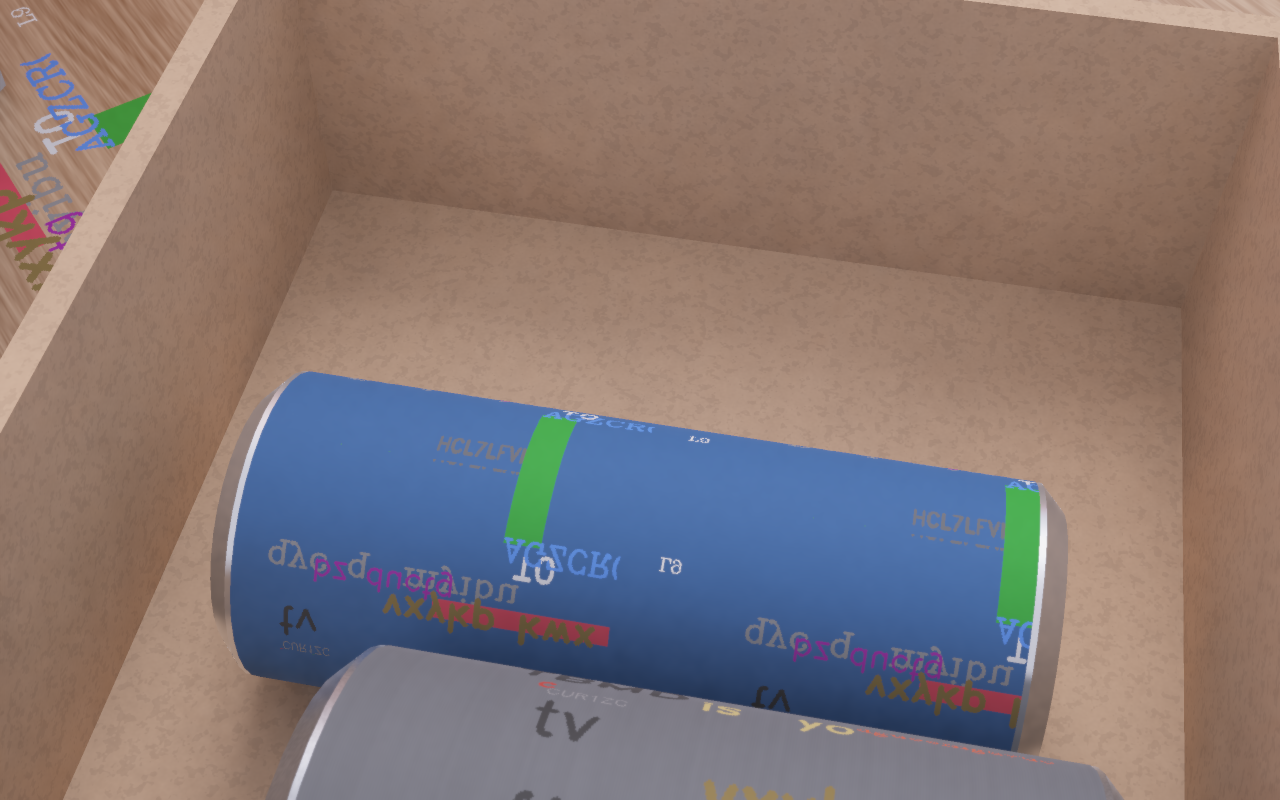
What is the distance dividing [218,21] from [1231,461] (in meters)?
0.196

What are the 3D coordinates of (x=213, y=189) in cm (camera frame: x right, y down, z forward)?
(-7.9, -3.9, 32.1)

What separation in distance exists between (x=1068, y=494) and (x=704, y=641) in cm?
10.5

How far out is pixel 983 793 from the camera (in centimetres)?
22.0

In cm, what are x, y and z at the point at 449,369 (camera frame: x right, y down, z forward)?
(-3.9, -0.6, 35.7)

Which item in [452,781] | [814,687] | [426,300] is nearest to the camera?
[452,781]

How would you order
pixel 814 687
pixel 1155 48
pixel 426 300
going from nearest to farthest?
pixel 814 687
pixel 1155 48
pixel 426 300

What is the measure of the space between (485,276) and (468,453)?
0.342ft

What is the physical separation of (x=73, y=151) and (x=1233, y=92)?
25.6cm

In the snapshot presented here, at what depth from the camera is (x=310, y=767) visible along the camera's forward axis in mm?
218

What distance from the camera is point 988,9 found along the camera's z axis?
1.050 ft

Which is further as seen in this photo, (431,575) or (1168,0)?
(1168,0)

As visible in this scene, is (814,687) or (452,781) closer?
(452,781)

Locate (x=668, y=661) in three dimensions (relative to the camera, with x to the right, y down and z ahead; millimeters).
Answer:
(4, 40, 266)

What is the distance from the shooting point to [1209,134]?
33.2 cm

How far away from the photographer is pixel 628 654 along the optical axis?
0.267m

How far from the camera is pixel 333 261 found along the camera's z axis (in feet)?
1.235

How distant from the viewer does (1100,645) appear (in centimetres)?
31.5

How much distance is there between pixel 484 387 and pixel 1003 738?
13.8 centimetres

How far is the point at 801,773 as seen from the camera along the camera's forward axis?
221 mm

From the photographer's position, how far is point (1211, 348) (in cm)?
33.0

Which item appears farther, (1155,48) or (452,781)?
(1155,48)

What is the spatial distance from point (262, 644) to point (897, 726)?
0.102 m
